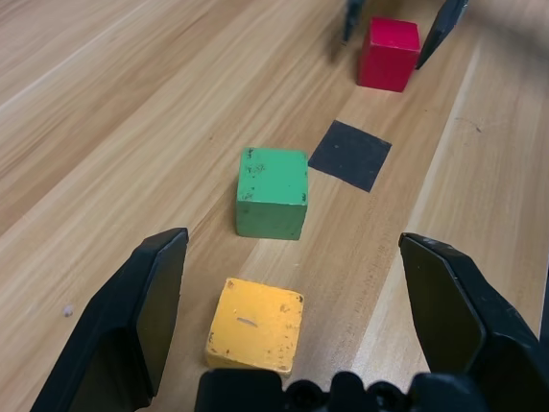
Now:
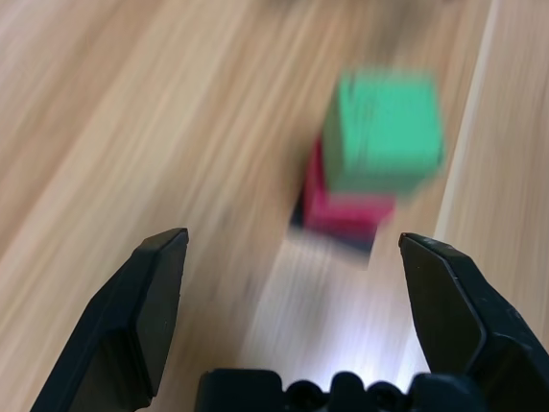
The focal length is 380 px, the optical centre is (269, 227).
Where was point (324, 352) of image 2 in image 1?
[330, 255]
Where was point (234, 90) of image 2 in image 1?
[280, 87]
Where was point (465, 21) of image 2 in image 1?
[459, 65]
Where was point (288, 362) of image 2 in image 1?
[300, 257]
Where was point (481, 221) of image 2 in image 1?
[464, 188]
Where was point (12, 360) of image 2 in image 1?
[91, 227]
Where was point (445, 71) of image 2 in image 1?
[441, 92]
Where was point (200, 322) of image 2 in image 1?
[235, 222]
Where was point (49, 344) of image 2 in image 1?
[119, 221]
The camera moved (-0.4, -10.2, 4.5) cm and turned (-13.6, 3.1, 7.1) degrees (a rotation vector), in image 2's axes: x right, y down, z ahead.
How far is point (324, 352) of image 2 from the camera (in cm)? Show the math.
Same point in image 1: (330, 255)
Lens distortion: small
Without the rotation = (330, 255) rotated by (13.6, -3.1, -7.1) degrees = (307, 158)
Disparity in y = 158 - 352 = -194 px
Pixels from centre = 158 - 227 = -69 px
Depth = (focal length * move down - pixels from centre * move ahead) / disparity = (380 * (-10.2) - (-69) * 4.5) / (-194) = (-3876 - (-310.5)) / (-194) = -3565.5 / (-194) = 18.4 cm
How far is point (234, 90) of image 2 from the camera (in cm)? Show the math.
Same point in image 1: (280, 87)
Lens distortion: small
Without the rotation = (280, 87) rotated by (13.6, -3.1, -7.1) degrees = (234, -27)
Disparity in y = -27 - 90 = -117 px
Pixels from centre = -27 - 227 = -254 px
Depth = (focal length * move down - pixels from centre * move ahead) / disparity = (380 * (-10.2) - (-254) * 4.5) / (-117) = (-3876 - (-1143)) / (-117) = -2733 / (-117) = 23.4 cm
